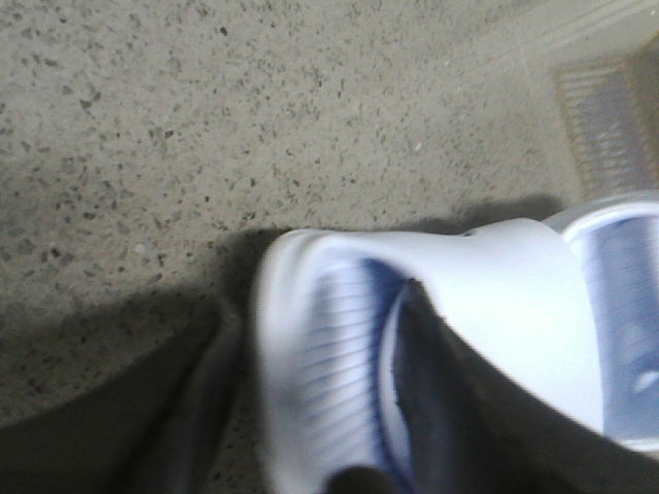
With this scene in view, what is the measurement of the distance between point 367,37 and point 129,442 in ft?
0.68

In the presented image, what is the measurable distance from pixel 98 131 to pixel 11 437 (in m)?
0.09

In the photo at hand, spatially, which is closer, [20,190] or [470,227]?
[20,190]

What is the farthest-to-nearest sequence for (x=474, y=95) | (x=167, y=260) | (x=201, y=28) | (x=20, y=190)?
(x=474, y=95) → (x=201, y=28) → (x=167, y=260) → (x=20, y=190)

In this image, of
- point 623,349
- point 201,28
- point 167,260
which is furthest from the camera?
point 623,349

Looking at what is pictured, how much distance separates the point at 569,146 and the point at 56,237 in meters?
0.37

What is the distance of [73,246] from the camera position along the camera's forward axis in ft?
0.41

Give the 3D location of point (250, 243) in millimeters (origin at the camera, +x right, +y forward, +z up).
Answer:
(-25, 160, -6)

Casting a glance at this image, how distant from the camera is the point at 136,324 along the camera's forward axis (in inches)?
5.10

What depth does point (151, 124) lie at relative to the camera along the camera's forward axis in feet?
0.48

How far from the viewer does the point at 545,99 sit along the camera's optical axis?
1.229 feet

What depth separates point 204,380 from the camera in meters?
0.09

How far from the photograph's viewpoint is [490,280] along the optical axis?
163 mm

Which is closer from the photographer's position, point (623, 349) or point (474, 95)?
point (623, 349)

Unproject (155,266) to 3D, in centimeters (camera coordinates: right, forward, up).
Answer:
(-4.7, 13.7, -1.1)

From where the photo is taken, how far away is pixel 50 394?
0.371ft

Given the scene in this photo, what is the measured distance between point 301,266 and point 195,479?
62mm

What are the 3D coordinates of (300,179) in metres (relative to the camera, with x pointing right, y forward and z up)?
(-0.011, 0.181, 0.016)

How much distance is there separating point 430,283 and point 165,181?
83 millimetres

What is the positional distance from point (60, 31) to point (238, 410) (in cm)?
11.3

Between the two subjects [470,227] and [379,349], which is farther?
[470,227]

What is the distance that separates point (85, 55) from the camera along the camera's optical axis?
13.7 centimetres

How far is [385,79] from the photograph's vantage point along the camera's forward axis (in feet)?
0.77
